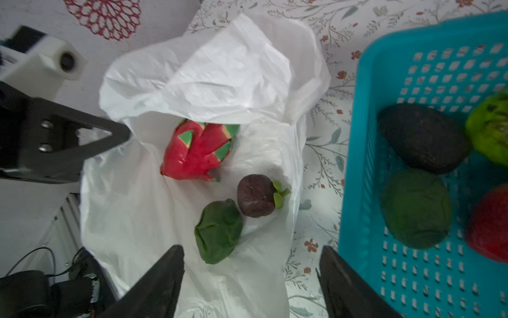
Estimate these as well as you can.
A gripper starting at the camera moves straight at a fixed speed. Which of the red-and-green dragon fruit at <198, 148> or the dark avocado takes more time to reach?
Answer:
the red-and-green dragon fruit
If you scatter-plot the objects' pixel coordinates on matplotlib's default y-up axes without inverting them, which of the dark avocado or the dull green ball is plotted lower?
Answer:
the dark avocado
Which edge should a side-to-side scan start from, right or left, if the dark purple mangosteen is meant to come ahead of the dull green ball?
Answer:
left
If y grows downward from the top of the photo, does the dark avocado have a smaller y than the dark purple mangosteen?
Answer:
yes
With x set to the dark purple mangosteen's center column, would img[:, :x] contain the dark avocado's center?
Answer:
no
In which direction, leftward or rightward from the camera, would a sideways sweep of the dull green ball bring it into contact with the red-and-green dragon fruit at <198, 148>?
Answer:
leftward
